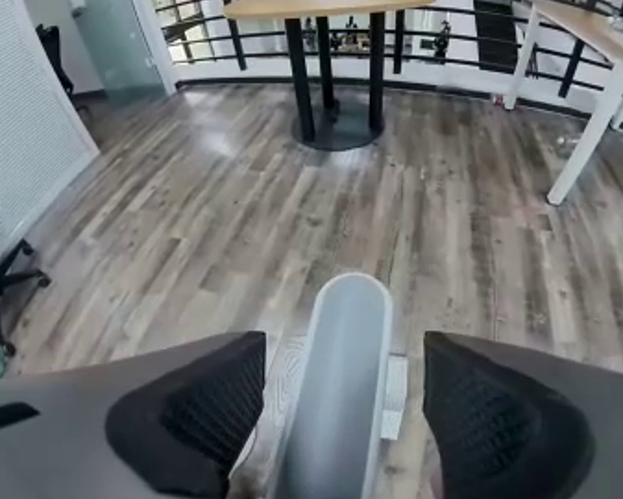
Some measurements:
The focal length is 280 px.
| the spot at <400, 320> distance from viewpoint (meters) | 0.88 |
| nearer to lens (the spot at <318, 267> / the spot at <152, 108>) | spot at <318, 267> |
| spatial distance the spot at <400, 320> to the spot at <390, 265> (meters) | 0.21 |
